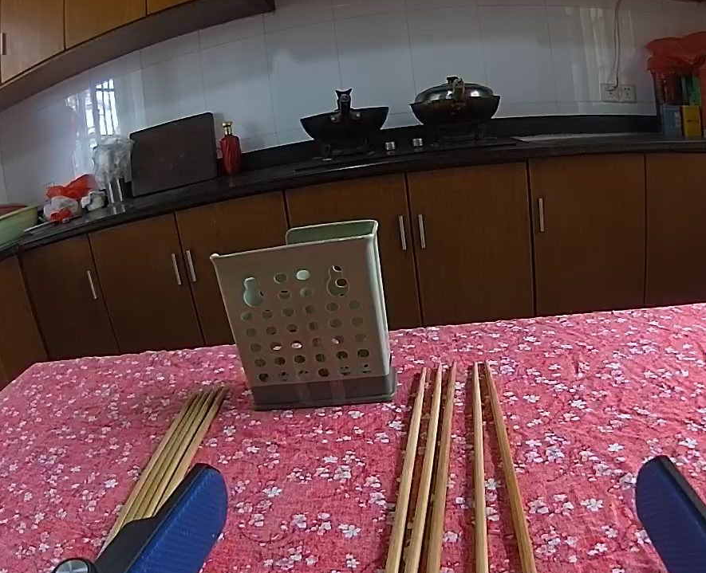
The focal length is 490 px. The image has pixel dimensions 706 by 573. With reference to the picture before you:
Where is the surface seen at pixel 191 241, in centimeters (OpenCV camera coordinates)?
(-53.3, -15.1, 156.1)

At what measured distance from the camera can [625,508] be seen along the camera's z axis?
0.762 ft

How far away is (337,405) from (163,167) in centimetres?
187.8

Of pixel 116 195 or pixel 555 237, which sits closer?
pixel 555 237

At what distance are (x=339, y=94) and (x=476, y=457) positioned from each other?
1.482 meters

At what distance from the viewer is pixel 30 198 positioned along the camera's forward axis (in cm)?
216.4

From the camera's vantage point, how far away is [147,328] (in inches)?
65.71

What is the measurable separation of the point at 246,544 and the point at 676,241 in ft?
5.496

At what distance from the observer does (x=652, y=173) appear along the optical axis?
4.497 ft

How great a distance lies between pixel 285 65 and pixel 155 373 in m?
1.711

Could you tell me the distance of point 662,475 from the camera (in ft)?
0.274

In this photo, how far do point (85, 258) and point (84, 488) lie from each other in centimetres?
150.5

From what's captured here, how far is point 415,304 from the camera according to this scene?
157.8cm

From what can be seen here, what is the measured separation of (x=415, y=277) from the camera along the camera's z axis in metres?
1.549

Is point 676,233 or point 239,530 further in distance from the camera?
point 676,233

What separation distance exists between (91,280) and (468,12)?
179.1 centimetres

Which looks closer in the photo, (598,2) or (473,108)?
(473,108)

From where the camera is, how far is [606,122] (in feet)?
6.038

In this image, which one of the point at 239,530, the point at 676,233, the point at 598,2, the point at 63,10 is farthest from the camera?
the point at 598,2

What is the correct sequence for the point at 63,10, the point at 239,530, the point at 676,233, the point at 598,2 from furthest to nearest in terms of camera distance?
the point at 598,2 > the point at 63,10 > the point at 676,233 > the point at 239,530

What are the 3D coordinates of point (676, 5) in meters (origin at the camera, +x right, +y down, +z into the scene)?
(1.407, -1.357, 1.634)

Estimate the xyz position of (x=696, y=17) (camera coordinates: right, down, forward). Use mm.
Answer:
(1523, -1326, 1634)

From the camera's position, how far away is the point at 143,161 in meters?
1.990
